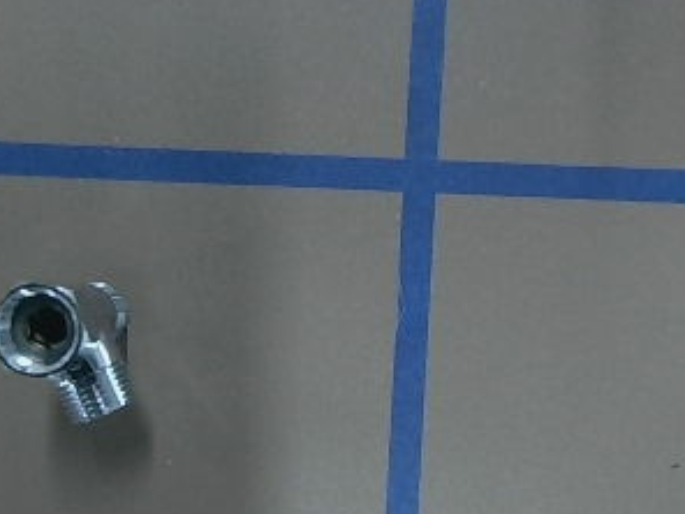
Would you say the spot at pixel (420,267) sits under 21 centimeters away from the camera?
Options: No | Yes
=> No
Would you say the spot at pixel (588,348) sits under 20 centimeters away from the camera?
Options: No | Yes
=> No
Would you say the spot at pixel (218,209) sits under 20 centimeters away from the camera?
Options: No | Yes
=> No
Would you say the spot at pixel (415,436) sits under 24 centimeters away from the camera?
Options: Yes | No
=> No
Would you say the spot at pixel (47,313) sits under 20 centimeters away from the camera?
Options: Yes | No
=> No
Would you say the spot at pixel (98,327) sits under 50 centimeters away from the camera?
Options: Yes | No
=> Yes
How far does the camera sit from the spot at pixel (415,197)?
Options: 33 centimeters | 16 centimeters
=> 33 centimeters
